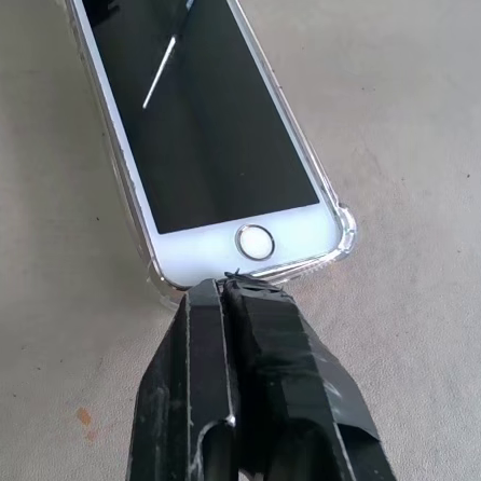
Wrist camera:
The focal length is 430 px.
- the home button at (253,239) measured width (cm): 1
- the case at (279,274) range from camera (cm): 11
